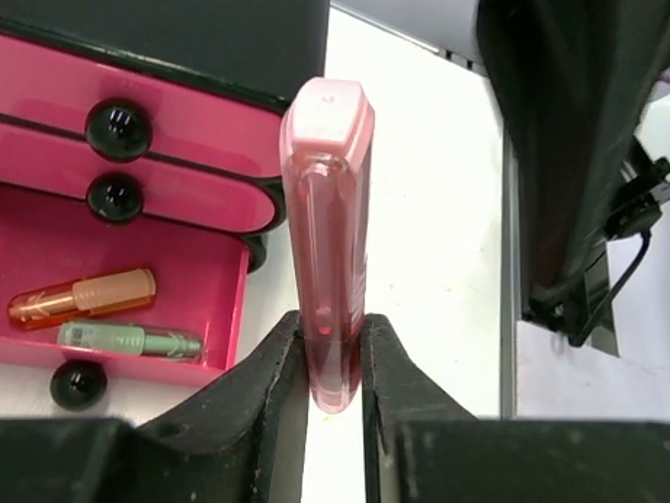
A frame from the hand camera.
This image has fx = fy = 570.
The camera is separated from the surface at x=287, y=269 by 45 cm.
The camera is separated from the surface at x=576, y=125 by 11 cm.
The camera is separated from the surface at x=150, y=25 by 27 cm.
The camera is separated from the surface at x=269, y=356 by 11 cm.
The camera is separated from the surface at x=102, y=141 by 27 cm.
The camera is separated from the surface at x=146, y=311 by 38 cm.
